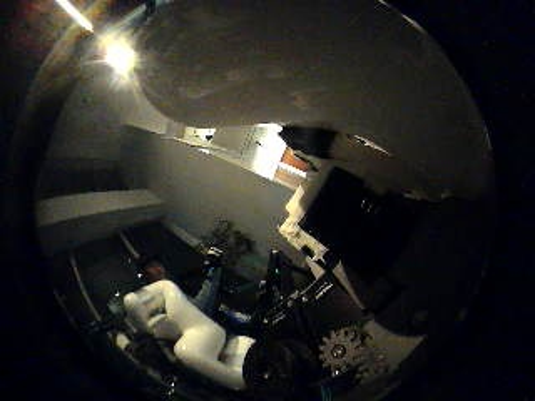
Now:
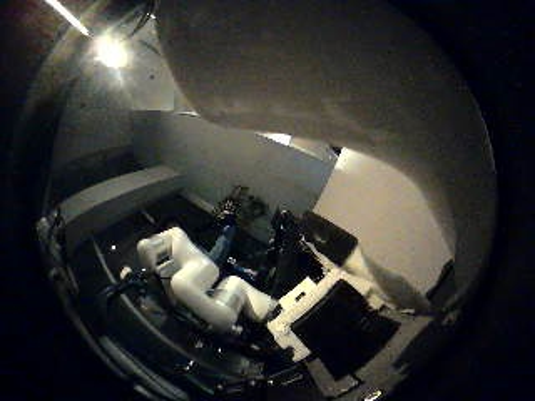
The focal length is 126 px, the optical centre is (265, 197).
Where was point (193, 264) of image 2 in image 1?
[196, 330]
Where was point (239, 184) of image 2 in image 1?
[225, 219]
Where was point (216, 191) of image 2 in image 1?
[199, 223]
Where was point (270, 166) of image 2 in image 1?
[257, 201]
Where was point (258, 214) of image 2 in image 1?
[244, 251]
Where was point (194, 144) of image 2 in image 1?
[181, 172]
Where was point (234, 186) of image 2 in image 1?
[219, 220]
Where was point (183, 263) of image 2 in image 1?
[183, 327]
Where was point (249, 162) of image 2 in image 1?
[237, 197]
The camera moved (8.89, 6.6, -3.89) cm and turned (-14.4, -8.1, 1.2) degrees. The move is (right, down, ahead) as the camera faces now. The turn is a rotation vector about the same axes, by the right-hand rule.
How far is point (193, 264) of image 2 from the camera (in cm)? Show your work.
Match in image 1: (196, 330)
Lens distortion: too large to triangulate
Estimated depth: about 30.7 cm
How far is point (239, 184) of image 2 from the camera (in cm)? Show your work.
Match in image 1: (225, 219)
Lens distortion: small
Corrected for the turn = (225, 219) rotated by (14.4, 8.1, -1.2) degrees = (244, 187)
Shift in x = 244 - 239 = 5 px, too small to triangulate
Estimated depth: about 235.7 cm
